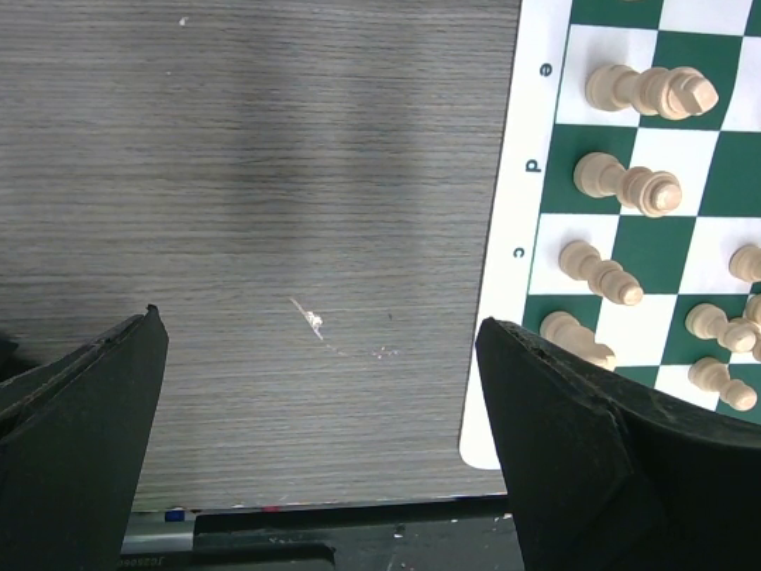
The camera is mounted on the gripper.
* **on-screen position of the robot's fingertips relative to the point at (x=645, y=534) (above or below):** Above
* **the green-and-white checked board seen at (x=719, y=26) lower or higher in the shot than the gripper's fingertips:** Higher
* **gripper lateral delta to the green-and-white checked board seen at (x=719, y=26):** Right 0.155 m
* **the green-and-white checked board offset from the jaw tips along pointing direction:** 0.126 m
